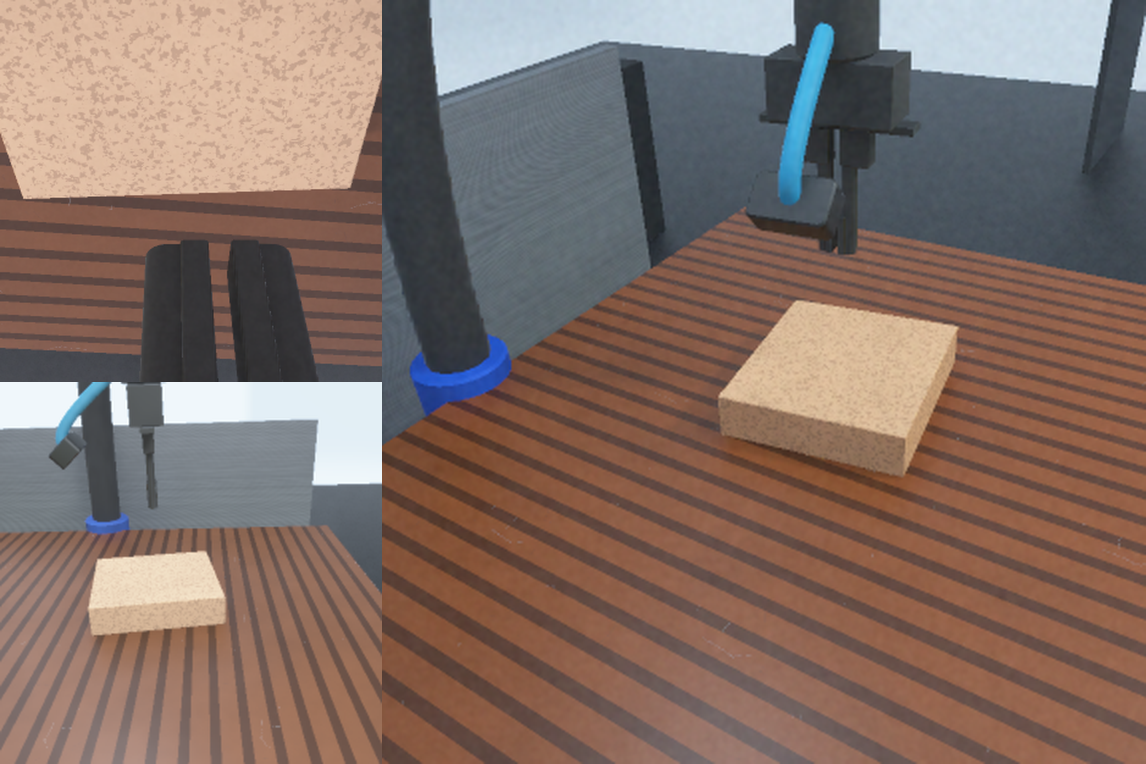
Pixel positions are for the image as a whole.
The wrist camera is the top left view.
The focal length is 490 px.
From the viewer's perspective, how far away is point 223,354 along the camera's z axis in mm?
430

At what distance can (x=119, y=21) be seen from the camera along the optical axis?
6.78 inches

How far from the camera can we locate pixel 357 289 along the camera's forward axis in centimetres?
36.6

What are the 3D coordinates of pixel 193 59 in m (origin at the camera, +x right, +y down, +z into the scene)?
(0.001, -0.050, 0.184)

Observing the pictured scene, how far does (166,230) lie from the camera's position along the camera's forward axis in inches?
12.31

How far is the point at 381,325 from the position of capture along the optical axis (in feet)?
1.317

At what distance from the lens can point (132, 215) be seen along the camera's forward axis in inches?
11.90

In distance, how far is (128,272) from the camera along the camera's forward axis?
1.127 feet

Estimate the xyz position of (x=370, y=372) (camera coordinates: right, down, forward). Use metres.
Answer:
(0.907, 0.921, 2.578)

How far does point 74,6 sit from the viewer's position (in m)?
0.168
